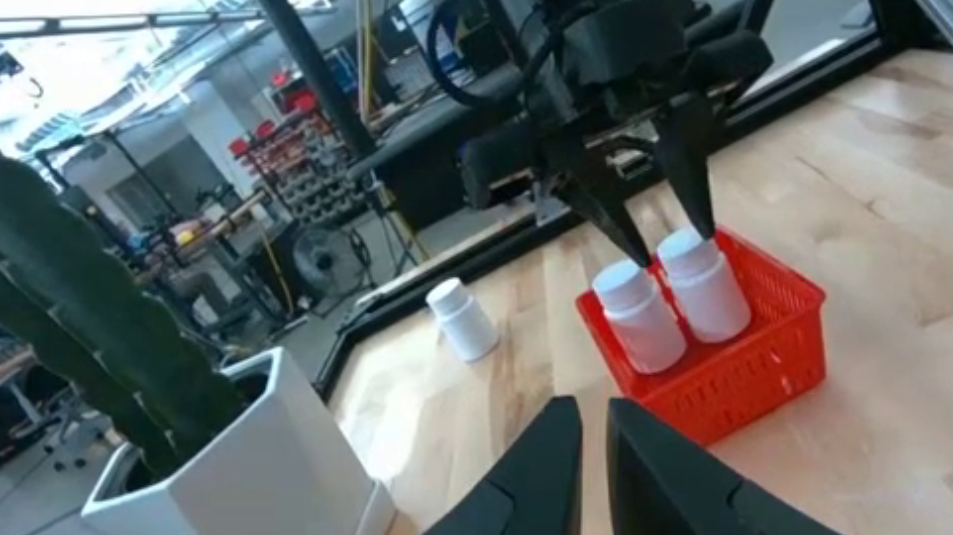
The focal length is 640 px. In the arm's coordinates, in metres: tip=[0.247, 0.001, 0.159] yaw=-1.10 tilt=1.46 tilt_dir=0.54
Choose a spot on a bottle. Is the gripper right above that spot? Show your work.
Bottle: pixel (640, 320)
Spot straight below the gripper: below the image
Error right in the image ≈ -0.011 m
Error up in the image ≈ 0.265 m
Image right, in the arm's axes = (cos(yaw), sin(yaw)) = (cos(-1.10), sin(-1.10)) = (0.454, -0.891)
Image up, in the arm's axes = (-sin(yaw), cos(yaw)) = (0.891, 0.454)
Move = error right × image right + error up × image up = -0.011 × (0.454, -0.891) + 0.265 × (0.891, 0.454) = (0.231, 0.130) m
Goal = tip + move = (0.247, 0.001) + (0.231, 0.130) = (0.478, 0.131) m
Distance to move = √(0.231² + 0.130²) = 0.265 m
Lined up (within 0.02 m)? 0.265 ≥ 0.02, so no
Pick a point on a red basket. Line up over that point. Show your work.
Red basket: pixel (734, 379)
Spot straight below the gripper: below the image
Error right in the image ≈ 0.024 m
Error up in the image ≈ 0.203 m
Image right, in the arm's axes = (cos(yaw), sin(yaw)) = (cos(-1.10), sin(-1.10)) = (0.454, -0.891)
Image up, in the arm's axes = (-sin(yaw), cos(yaw)) = (0.891, 0.454)
Move = error right × image right + error up × image up = 0.024 × (0.454, -0.891) + 0.203 × (0.891, 0.454) = (0.192, 0.071) m
Goal = tip + move = (0.247, 0.001) + (0.192, 0.071) = (0.439, 0.072) m
Distance to move = √(0.192² + 0.071²) = 0.205 m
Lined up to begin with (within 0.02 m)? 0.205 ≥ 0.02, so no
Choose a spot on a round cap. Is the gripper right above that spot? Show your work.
Round cap: pixel (623, 286)
Spot straight below the gripper: below the image
Error right in the image ≈ -0.012 m
Error up in the image ≈ 0.274 m
Image right, in the arm's axes = (cos(yaw), sin(yaw)) = (cos(-1.10), sin(-1.10)) = (0.454, -0.891)
Image up, in the arm's axes = (-sin(yaw), cos(yaw)) = (0.891, 0.454)
Move = error right × image right + error up × image up = -0.012 × (0.454, -0.891) + 0.274 × (0.891, 0.454) = (0.239, 0.135) m
Goal = tip + move = (0.247, 0.001) + (0.239, 0.135) = (0.486, 0.136) m
Distance to move = √(0.239² + 0.135²) = 0.274 m
Lined up (within 0.02 m)? 0.274 ≥ 0.02, so no
